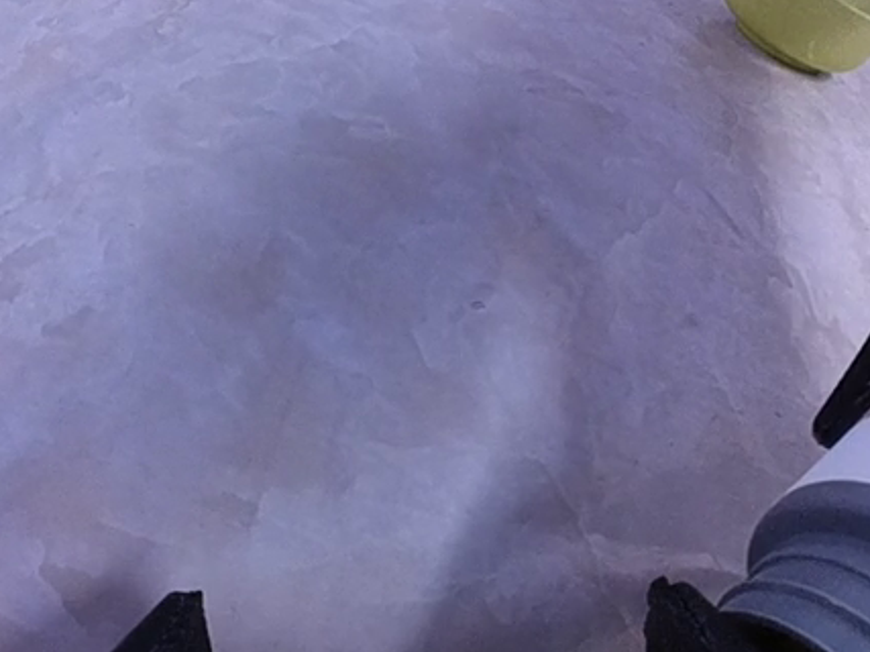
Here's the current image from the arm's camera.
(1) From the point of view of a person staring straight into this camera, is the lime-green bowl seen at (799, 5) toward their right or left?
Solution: left
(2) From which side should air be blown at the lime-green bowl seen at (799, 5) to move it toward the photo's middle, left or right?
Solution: right
